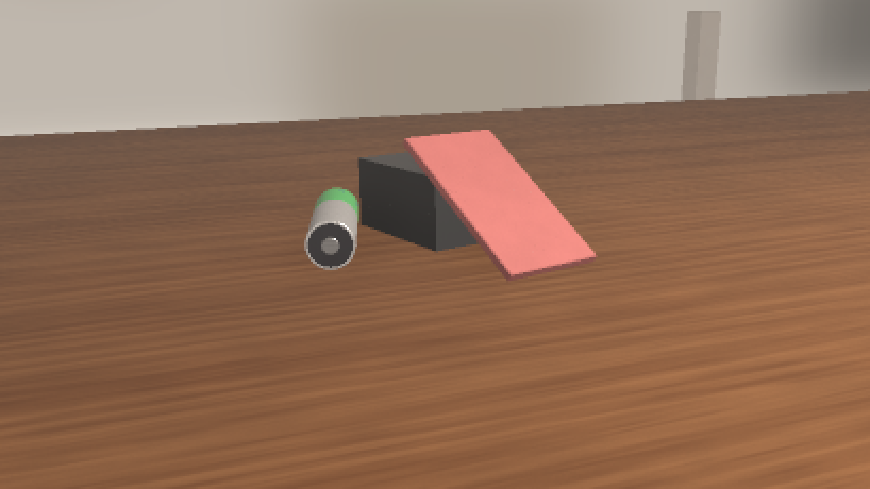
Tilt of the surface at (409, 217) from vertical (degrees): 0
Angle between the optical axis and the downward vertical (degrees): 75
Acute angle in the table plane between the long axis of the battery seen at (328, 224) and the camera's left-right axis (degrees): 87
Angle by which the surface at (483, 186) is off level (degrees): 31
